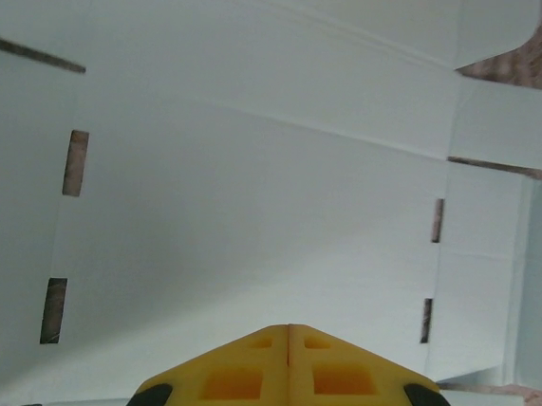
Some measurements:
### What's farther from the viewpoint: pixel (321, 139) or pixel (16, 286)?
pixel (321, 139)

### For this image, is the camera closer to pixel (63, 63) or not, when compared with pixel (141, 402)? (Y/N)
N

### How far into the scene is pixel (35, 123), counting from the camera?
11.3 cm

